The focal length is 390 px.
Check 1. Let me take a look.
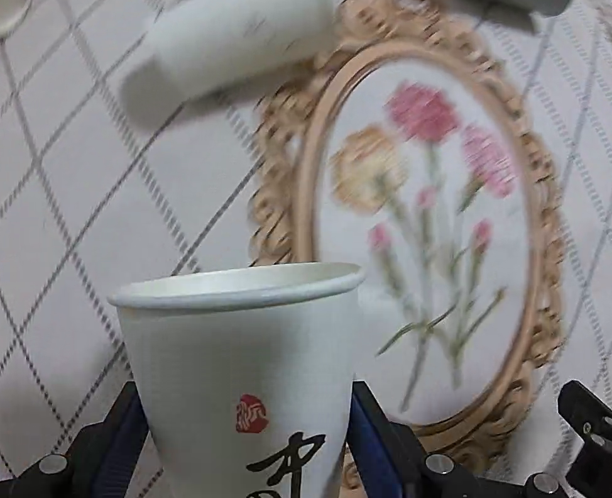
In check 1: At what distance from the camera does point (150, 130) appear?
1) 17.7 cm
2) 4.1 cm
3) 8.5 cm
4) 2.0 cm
1) 17.7 cm

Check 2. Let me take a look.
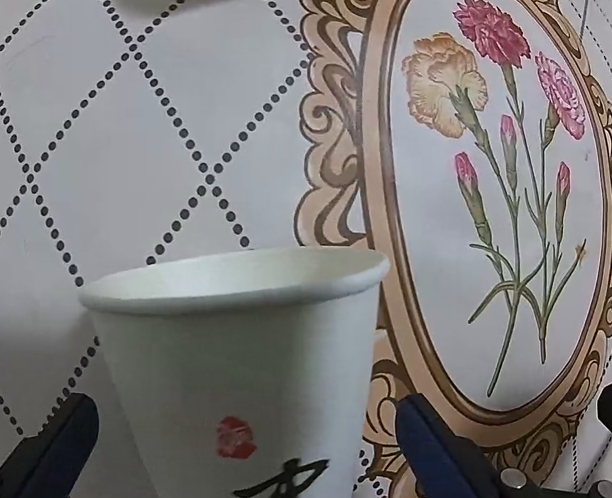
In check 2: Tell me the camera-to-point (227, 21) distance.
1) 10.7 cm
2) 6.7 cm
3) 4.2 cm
1) 10.7 cm

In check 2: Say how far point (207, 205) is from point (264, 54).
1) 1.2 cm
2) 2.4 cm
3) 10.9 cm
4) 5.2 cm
4) 5.2 cm

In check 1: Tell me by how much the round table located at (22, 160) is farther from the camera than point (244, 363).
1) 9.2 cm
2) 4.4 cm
1) 9.2 cm

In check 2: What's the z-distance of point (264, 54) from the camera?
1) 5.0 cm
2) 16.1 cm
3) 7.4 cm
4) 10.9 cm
4) 10.9 cm

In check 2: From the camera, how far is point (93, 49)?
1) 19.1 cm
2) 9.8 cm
2) 9.8 cm

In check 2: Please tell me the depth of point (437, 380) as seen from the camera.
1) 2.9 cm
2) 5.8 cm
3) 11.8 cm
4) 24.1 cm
3) 11.8 cm

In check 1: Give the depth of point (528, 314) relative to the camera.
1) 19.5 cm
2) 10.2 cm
1) 19.5 cm

